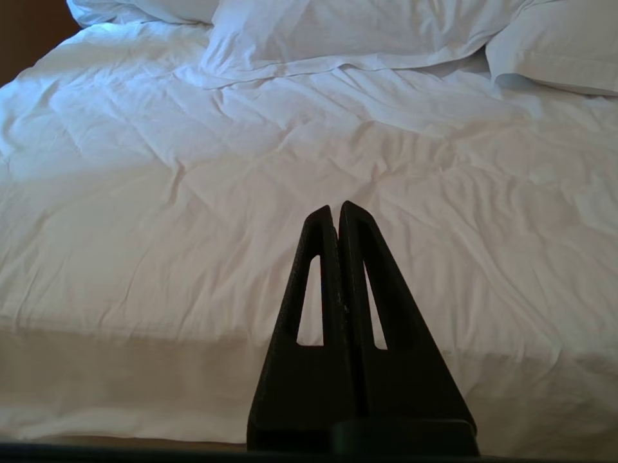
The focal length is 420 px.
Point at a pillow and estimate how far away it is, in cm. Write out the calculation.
Position in the image: (286, 37)
Edge pixels: (210, 43), (485, 43)
Size in the image = 485 - 210 = 275 px
Physical size ~ 62.2 cm
Distance from the camera = focal length * physical size / size in the image = 420 * 62.2 / 275 = 95.0 cm
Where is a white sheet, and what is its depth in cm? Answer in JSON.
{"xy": [100, 208], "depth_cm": 62.1}
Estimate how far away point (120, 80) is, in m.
0.939
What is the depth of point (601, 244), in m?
0.544
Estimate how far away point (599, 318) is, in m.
0.471
